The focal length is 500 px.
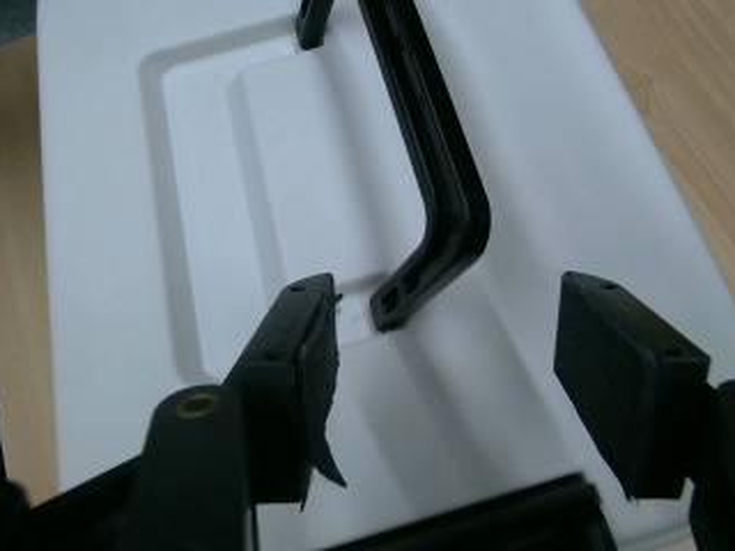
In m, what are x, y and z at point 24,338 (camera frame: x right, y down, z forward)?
(-0.199, 0.037, 0.304)

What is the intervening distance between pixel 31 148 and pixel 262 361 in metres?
0.36

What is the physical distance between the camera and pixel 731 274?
0.853 ft

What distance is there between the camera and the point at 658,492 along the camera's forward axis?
7.5 centimetres

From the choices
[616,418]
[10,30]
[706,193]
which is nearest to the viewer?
[616,418]

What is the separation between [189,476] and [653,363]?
6.4cm

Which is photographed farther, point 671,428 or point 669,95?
point 669,95

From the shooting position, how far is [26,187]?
0.34 meters

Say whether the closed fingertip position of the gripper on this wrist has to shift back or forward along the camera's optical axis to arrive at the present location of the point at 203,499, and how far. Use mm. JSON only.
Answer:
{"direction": "back", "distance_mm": 57}

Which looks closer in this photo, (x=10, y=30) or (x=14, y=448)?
(x=14, y=448)

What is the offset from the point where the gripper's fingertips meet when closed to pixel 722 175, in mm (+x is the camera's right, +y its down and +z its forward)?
(193, -66, 167)

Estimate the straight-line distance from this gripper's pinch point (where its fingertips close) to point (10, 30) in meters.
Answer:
1.59

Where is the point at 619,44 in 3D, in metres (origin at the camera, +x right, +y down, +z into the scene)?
(0.166, -0.153, 0.316)

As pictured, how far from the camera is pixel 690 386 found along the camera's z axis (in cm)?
6.9

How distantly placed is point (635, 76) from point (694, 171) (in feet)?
0.24

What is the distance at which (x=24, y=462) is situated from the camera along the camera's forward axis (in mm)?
280

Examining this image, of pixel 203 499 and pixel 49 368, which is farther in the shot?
pixel 49 368

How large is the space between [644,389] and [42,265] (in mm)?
345

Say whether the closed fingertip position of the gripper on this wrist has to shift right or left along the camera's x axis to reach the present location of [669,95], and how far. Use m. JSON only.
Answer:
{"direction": "right", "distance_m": 0.173}

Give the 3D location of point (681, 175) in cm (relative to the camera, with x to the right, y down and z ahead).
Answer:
(18.7, -6.0, 28.2)

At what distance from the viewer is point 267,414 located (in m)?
0.08

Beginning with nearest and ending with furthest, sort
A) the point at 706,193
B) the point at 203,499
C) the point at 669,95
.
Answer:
the point at 203,499
the point at 706,193
the point at 669,95

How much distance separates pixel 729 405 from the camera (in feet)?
0.21

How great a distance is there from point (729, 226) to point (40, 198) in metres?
0.42

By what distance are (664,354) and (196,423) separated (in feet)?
0.22

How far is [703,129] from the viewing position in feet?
0.95

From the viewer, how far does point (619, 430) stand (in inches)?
3.14
